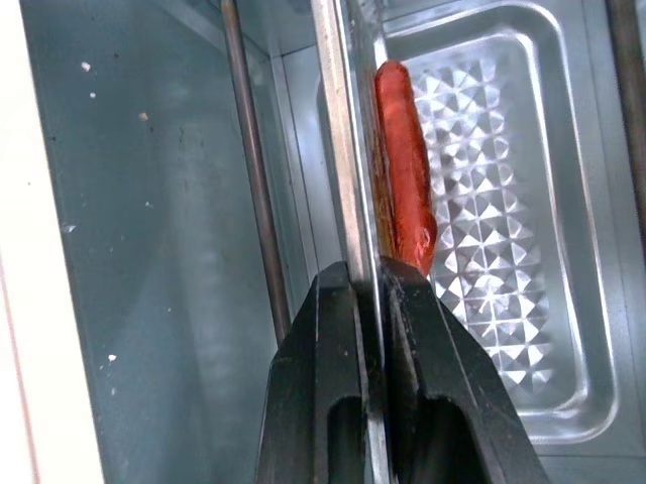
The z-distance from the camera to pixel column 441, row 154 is 24.2 centimeters.
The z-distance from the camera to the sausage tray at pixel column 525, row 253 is 23.5 centimeters.
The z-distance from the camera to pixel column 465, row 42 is 23.6 centimeters.
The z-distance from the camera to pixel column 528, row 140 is 23.1 centimeters.
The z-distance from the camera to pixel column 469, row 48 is 23.6 centimeters.
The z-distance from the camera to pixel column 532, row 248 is 23.4 centimeters.
